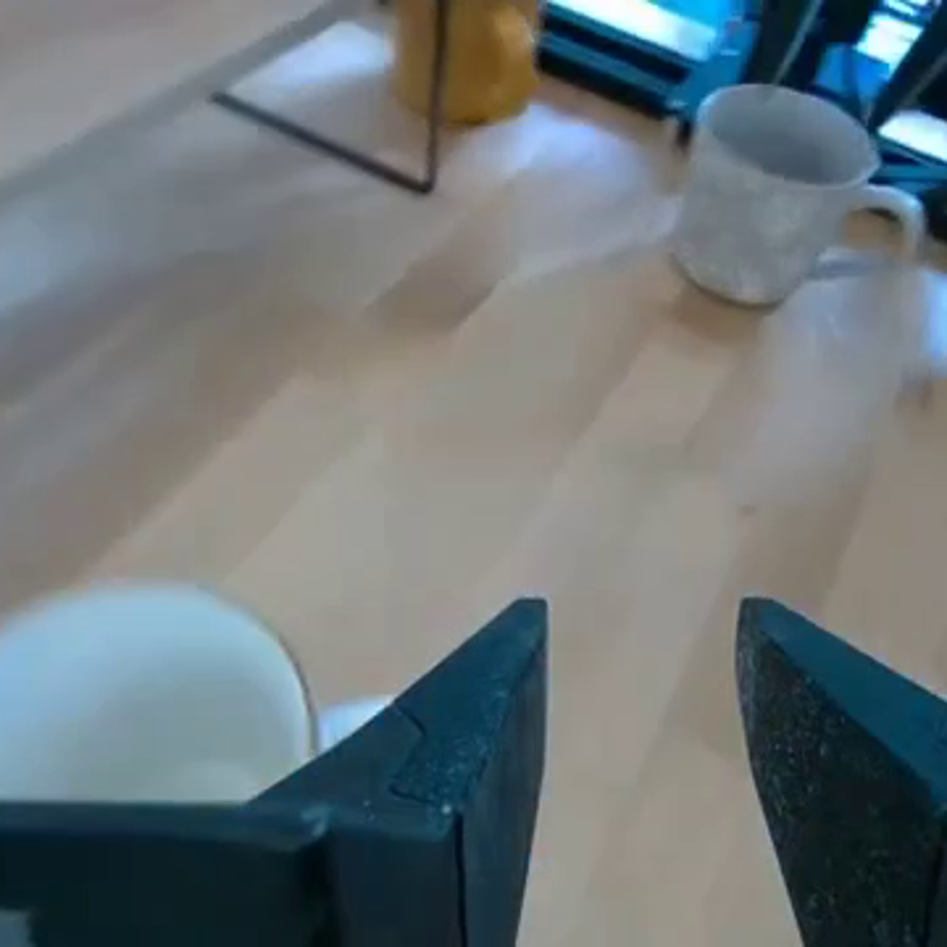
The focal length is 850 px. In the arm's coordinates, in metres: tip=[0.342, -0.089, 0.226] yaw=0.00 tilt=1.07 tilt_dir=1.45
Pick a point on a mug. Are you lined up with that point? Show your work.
Mug: pixel (772, 185)
Where the gripper would land, going straight down: below the image
Error right in the image ≈ 0.132 m
Error up in the image ≈ 0.365 m
Image right, in the arm's axes = (cos(yaw), sin(yaw)) = (cos(0.00), sin(0.00)) = (1.000, 0.000)
Image up, in the arm's axes = (-sin(yaw), cos(yaw)) = (0.000, 1.000)
Move = error right * image right + error up * image up = 0.132 * (1.000, 0.000) + 0.365 * (0.000, 1.000) = (0.132, 0.365) m
New position = tip + move = (0.342, -0.089) + (0.132, 0.365) = (0.474, 0.276) m
Distance to move = sqrt(0.132^2 + 0.365^2) = 0.388 m
Lined up (within 0.02 m)? 0.388 >= 0.02, so no
